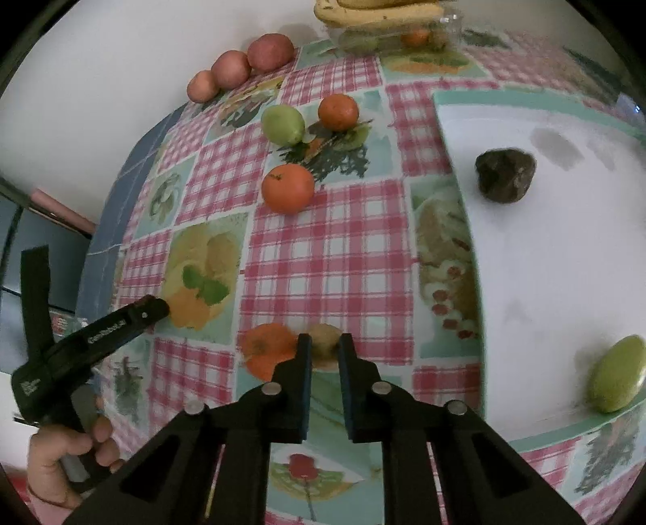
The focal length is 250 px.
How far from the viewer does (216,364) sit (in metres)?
0.175

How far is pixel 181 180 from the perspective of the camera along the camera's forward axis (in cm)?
28.0

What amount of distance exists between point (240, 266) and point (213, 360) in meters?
0.080

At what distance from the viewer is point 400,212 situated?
0.156 m

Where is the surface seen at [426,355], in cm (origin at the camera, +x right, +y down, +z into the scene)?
(5.9, 4.4, 12.6)

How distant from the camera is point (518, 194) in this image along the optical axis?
0.104m

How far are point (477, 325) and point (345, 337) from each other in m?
0.077

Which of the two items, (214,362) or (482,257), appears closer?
(482,257)

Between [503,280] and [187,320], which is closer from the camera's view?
[503,280]

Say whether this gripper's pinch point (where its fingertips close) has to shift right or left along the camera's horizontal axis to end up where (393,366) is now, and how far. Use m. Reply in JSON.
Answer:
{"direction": "right", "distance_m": 0.040}

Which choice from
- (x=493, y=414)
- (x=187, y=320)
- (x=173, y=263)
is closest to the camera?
(x=493, y=414)

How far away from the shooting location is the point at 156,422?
0.182 m

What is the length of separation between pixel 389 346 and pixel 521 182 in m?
0.125

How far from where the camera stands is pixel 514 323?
0.353 feet

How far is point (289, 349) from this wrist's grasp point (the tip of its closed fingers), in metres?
0.020

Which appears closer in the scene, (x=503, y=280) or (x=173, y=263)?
(x=503, y=280)

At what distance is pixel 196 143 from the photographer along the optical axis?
0.296 metres

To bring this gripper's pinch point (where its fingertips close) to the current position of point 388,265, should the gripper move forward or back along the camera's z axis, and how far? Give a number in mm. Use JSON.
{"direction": "forward", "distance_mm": 20}

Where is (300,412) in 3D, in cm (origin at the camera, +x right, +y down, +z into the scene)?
(-0.7, 4.3, 7.0)

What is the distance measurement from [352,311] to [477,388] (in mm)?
90

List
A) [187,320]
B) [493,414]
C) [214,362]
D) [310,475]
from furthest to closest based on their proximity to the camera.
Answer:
[187,320]
[214,362]
[310,475]
[493,414]

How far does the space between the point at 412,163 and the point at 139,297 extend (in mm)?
324

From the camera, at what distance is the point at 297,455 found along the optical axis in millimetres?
132

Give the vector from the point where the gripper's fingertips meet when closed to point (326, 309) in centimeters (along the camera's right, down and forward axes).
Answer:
(0.2, -1.6, 2.7)

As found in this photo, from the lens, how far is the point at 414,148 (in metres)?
0.165

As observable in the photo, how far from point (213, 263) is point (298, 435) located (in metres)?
0.179

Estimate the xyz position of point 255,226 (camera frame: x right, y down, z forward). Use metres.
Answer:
(-0.055, -0.042, 0.199)
